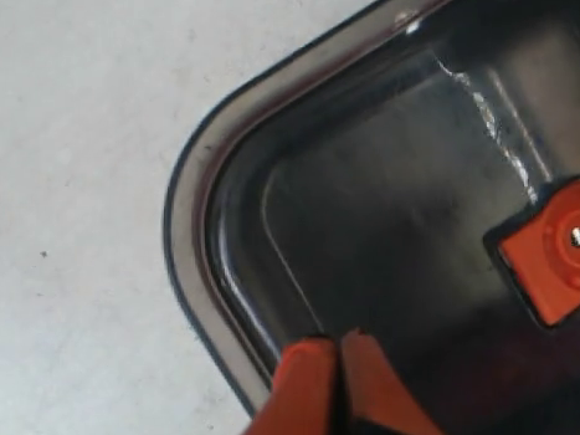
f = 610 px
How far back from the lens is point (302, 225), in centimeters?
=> 21.1 centimeters
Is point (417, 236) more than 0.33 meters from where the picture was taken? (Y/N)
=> N
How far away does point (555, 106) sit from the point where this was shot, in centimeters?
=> 19.9 centimeters
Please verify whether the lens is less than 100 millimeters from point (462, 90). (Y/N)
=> N
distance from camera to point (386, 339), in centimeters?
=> 21.1 centimeters
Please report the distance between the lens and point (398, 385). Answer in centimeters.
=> 9.3 centimeters
